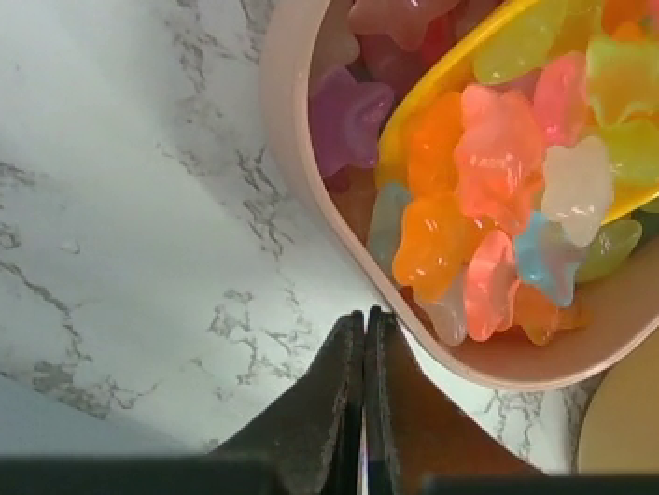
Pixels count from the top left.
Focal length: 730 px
How far is point x=443, y=2 from me, looking through this camera? Answer in millimetres. Return JSON.
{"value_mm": 142}
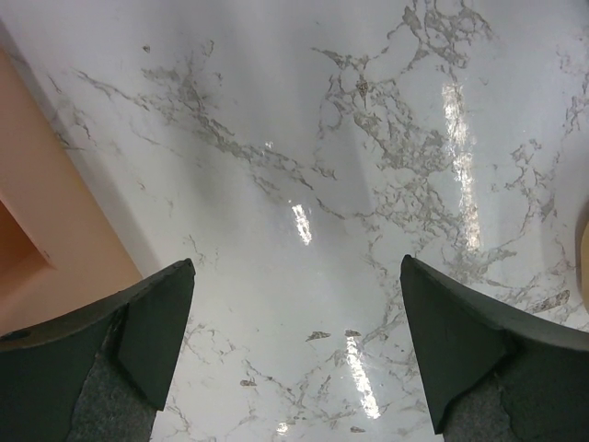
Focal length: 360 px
How far is point x=286, y=378 from me, looking through this camera? Answer in millimetres. Return JSON.
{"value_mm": 231}
